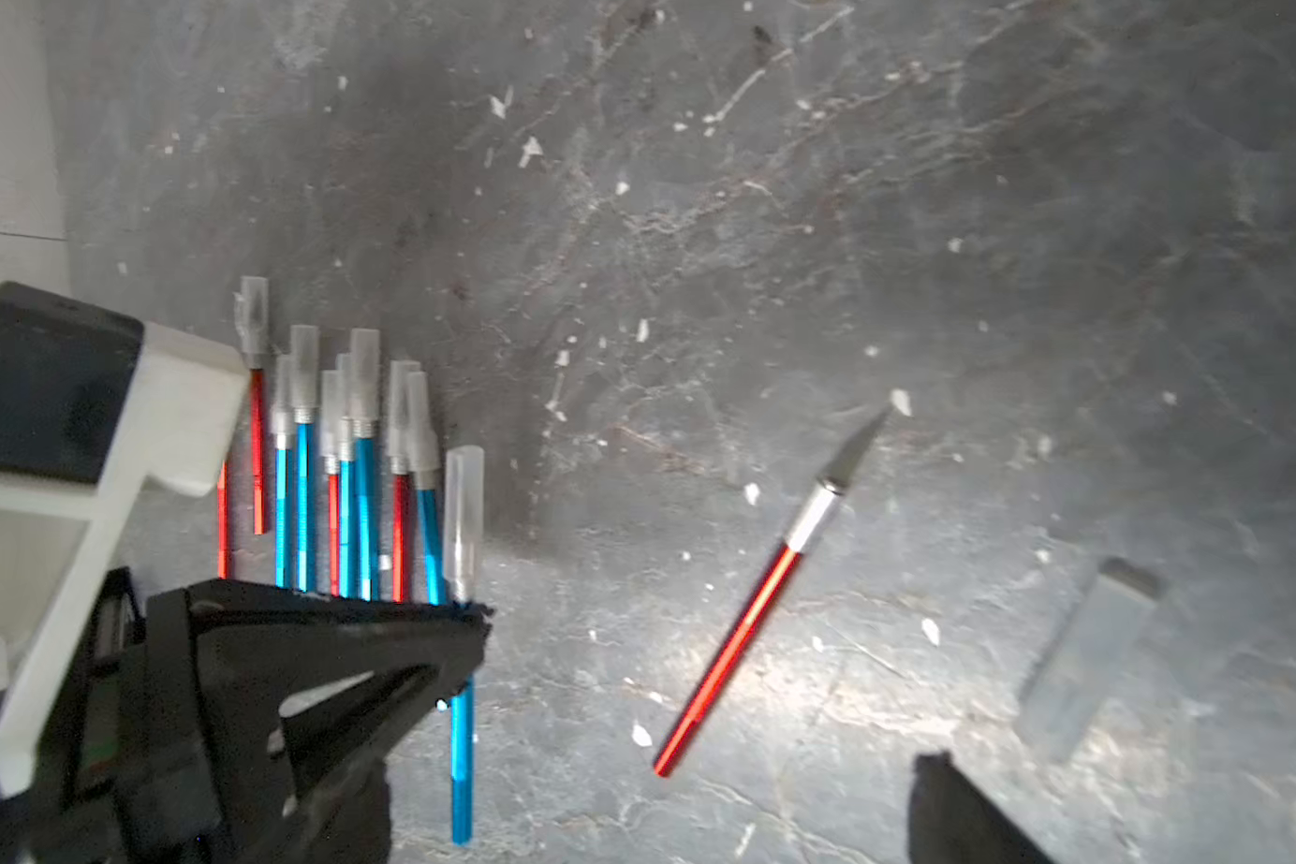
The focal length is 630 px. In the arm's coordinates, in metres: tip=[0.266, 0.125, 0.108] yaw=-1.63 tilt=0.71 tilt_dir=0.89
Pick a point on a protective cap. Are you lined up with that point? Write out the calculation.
Protective cap: pixel (461, 459)
Going straight down, the gripper lands at: (863, 597)
Offset right in the image ≈ -0.169 m
Offset up in the image ≈ 0.023 m
Image right, in the arm's axes = (cos(yaw), sin(yaw)) = (cos(-1.63), sin(-1.63)) = (-0.059, -0.998)
Image up, in the arm's axes = (-sin(yaw), cos(yaw)) = (0.998, -0.059)
Move = offset right × image right + offset up × image up = -0.169 × (-0.059, -0.998) + 0.023 × (0.998, -0.059) = (0.033, 0.167) m
New position = tip + move = (0.266, 0.125) + (0.033, 0.167) = (0.299, 0.292) m
Length of the move = √(0.033² + 0.167²) = 0.170 m
Lined up (within 0.02 m)? 0.170 ≥ 0.02, so no
